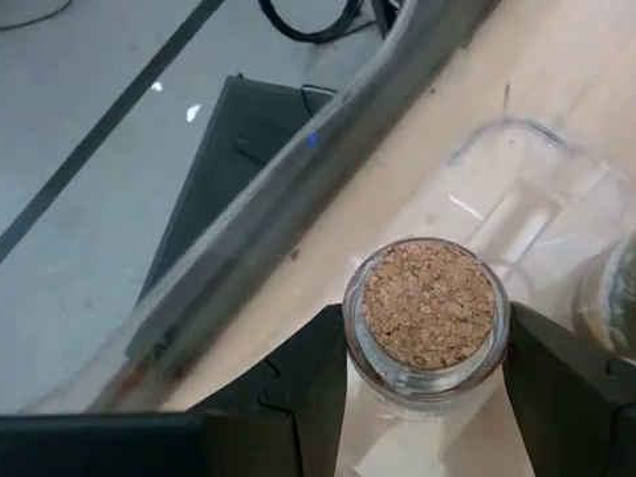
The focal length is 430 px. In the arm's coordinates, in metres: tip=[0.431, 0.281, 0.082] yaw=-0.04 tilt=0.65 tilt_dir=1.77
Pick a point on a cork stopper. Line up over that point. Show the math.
Cork stopper: at (431, 312)
Going straight down, the gripper lands at: (419, 317)
Gap right in the image ≈ 0.004 m
Gap up in the image ≈ -0.002 m
Image right, in the arm's axes = (cos(yaw), sin(yaw)) = (cos(-0.04), sin(-0.04)) = (0.999, -0.040)
Image up, in the arm's axes = (-sin(yaw), cos(yaw)) = (0.040, 0.999)
Move = gap right × image right + gap up × image up = 0.004 × (0.999, -0.040) + (-0.002) × (0.040, 0.999) = (0.004, -0.002) m
New position = tip + move = (0.431, 0.281) + (0.004, -0.002) = (0.435, 0.279) m
Distance to move = √(0.004² + (-0.002)²) = 0.004 m
Lined up already (within 0.02 m)? 0.004 < 0.02, so yes
